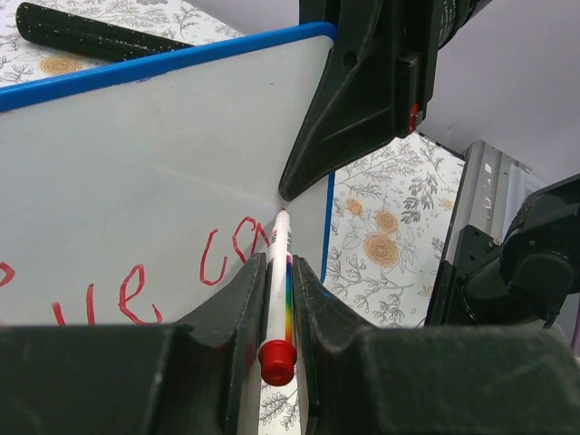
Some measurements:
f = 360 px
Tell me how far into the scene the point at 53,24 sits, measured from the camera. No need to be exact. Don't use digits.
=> fifteen inches
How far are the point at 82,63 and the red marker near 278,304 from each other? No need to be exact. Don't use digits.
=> seventeen inches
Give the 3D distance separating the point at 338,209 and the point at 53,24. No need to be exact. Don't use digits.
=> fourteen inches
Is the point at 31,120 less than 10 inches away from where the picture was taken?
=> yes
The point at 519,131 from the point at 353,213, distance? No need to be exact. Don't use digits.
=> thirteen inches
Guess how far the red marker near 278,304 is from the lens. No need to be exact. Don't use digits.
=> four inches
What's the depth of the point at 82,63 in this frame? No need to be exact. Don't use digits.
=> sixteen inches
